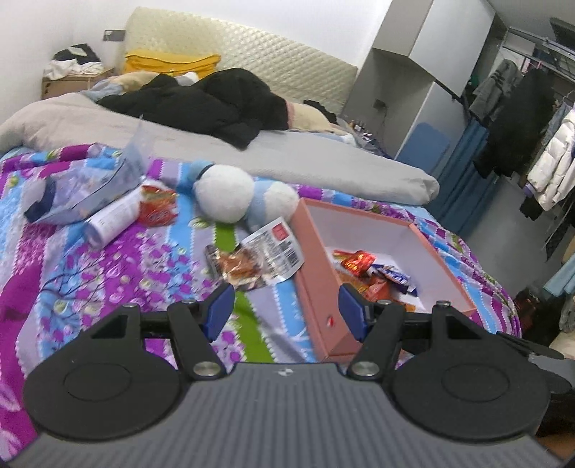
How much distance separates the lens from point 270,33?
1573 mm

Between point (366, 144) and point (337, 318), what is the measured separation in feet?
4.398

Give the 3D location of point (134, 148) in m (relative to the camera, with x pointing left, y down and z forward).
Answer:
(0.285, -0.146, 0.429)

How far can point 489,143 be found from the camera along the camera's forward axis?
1.249m

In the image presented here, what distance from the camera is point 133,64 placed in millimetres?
1270

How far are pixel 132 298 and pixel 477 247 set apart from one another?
2.758m

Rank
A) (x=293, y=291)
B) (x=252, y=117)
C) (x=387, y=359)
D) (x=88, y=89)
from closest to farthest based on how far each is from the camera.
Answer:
1. (x=387, y=359)
2. (x=293, y=291)
3. (x=252, y=117)
4. (x=88, y=89)

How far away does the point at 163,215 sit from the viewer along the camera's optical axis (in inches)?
19.53

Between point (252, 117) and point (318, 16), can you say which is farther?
point (318, 16)

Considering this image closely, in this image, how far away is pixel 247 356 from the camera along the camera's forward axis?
350mm

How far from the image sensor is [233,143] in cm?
81.5

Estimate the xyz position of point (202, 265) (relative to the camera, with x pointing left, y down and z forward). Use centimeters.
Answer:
(15.4, 7.1, 47.0)

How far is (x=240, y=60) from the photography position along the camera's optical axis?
162.9 centimetres

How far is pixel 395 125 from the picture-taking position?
2.077m

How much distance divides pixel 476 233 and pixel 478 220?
13.6 cm

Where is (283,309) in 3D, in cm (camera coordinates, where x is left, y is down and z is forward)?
(0.6, 14.3, 44.9)

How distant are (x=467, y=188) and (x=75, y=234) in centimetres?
275.7

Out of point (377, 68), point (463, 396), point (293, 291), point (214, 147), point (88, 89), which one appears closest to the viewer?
point (463, 396)

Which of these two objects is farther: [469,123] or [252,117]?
[469,123]

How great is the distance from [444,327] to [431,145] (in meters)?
2.100

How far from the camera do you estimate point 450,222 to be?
232.6cm

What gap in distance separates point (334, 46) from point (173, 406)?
2.351 metres

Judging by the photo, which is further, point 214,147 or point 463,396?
point 214,147
